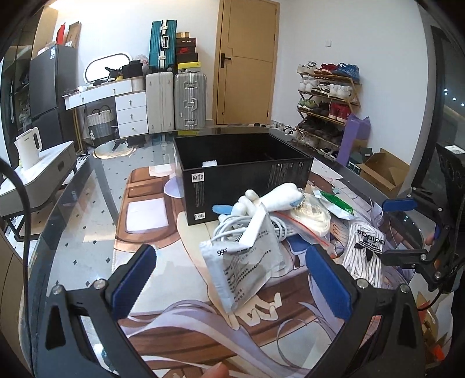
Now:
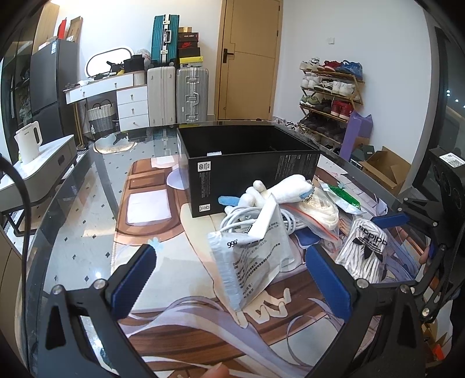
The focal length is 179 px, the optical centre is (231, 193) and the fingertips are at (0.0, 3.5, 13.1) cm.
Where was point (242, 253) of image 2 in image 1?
[233, 260]
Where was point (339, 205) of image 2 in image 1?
[331, 211]
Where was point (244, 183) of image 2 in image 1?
[238, 192]
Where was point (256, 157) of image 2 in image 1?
[248, 167]
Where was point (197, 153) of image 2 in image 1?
[192, 163]
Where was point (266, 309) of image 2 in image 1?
[257, 312]
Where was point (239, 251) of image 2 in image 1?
[229, 258]
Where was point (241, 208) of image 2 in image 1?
[234, 216]
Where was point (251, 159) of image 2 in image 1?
[243, 169]
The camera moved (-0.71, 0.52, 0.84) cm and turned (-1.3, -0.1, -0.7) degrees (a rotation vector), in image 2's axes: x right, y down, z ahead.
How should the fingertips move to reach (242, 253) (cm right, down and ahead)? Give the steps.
In image 1: (233, 260)
Lens distortion: small
With the camera's turn undone = (233, 260) rotated by (1.3, 0.1, 0.7) degrees = (233, 255)
Disparity in x = 233 - 242 = -9 px, too small to triangulate
Depth ~ 11.9 cm
Right of the camera ~ 0.8 cm
Down from the camera ~ 4.2 cm
From the fingertips = (right, down, depth) - fingertips = (0.8, 4.2, 11.9) - (0.0, 3.5, 13.1) = (0.8, 0.7, -1.2) cm
Would closing now pinch that exact spot? yes
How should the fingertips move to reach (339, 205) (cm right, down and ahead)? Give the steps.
In image 1: (331, 211)
Lens distortion: too large to triangulate
Depth ~ 21.3 cm
Right of the camera ~ 14.7 cm
Down from the camera ~ 1.6 cm
From the fingertips = (right, down, depth) - fingertips = (14.7, 1.6, 21.3) - (0.0, 3.5, 13.1) = (14.7, -1.9, 8.2) cm
Would closing now pinch that exact spot? no
